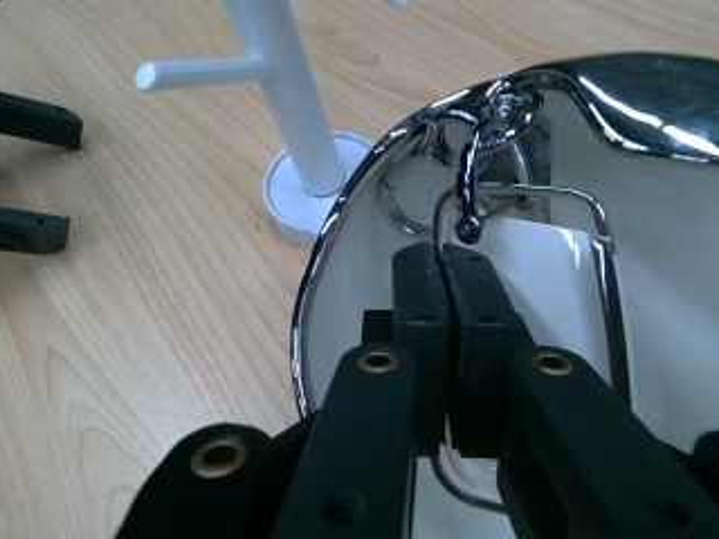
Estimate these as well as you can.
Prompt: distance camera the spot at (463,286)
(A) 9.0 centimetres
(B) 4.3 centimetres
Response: A

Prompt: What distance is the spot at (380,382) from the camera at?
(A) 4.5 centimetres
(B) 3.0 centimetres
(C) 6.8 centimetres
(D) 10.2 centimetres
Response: C

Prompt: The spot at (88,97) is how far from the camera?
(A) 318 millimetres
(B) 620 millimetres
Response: A

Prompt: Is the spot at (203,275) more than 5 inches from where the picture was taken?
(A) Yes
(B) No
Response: A

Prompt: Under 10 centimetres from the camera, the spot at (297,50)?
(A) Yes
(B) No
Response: B

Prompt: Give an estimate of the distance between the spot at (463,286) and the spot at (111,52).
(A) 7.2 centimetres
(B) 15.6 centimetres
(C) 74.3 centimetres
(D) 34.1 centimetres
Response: D

